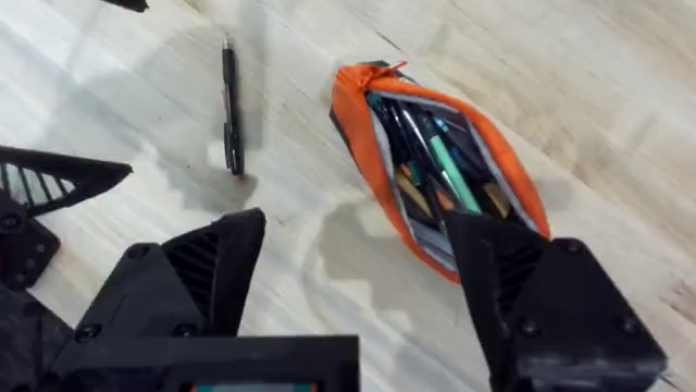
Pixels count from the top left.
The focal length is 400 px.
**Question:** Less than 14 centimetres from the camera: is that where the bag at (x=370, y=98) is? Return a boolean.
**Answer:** false

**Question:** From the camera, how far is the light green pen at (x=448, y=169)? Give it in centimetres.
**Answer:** Somewhere near 34.7 centimetres.

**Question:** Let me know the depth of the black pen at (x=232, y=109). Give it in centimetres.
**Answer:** Maybe 40.4 centimetres.

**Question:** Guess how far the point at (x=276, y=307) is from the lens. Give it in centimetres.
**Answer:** Estimated at 41.2 centimetres.

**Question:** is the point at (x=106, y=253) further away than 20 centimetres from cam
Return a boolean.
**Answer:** true

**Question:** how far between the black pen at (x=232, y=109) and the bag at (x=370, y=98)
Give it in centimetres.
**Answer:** 16.7 centimetres or so.

